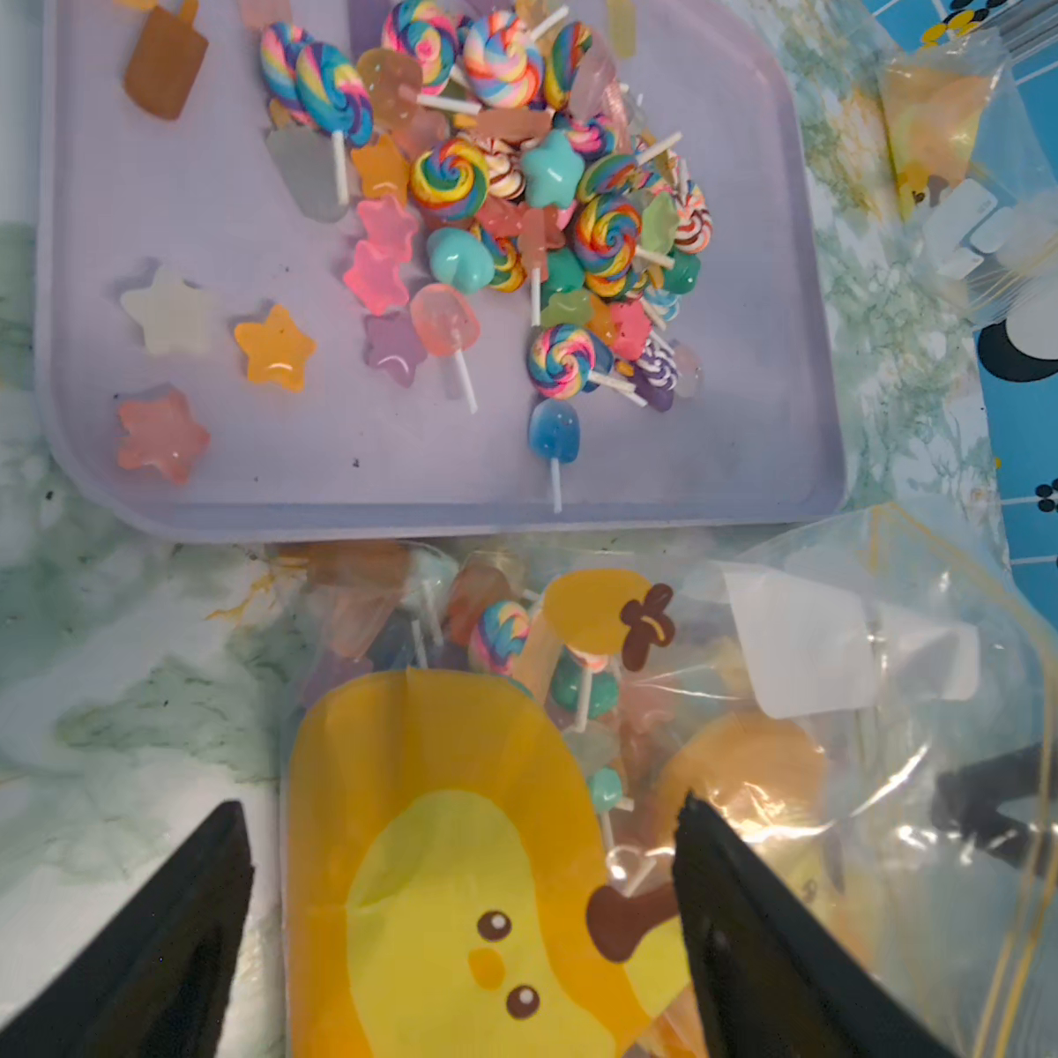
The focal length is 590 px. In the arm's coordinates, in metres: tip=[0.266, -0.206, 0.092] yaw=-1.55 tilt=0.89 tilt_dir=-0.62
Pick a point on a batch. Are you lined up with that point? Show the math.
Batch: pixel (493, 632)
Going straight down, the gripper lands at: (304, 764)
Offset right in the picture ≈ 0.046 m
Offset up in the picture ≈ 0.029 m
Picture right, in the arm's axes = (cos(yaw), sin(yaw)) = (cos(-1.55), sin(-1.55)) = (0.021, -1.000)
Picture up, in the arm's axes = (-sin(yaw), cos(yaw)) = (1.000, 0.021)
Move = offset right × picture right + offset up × picture up = 0.046 × (0.021, -1.000) + 0.029 × (1.000, 0.021) = (0.030, -0.045) m
New position = tip + move = (0.266, -0.206) + (0.030, -0.045) = (0.296, -0.251) m
Distance to move = √(0.030² + (-0.045)²) = 0.054 m
Lined up (within 0.02 m)? 0.054 ≥ 0.02, so no
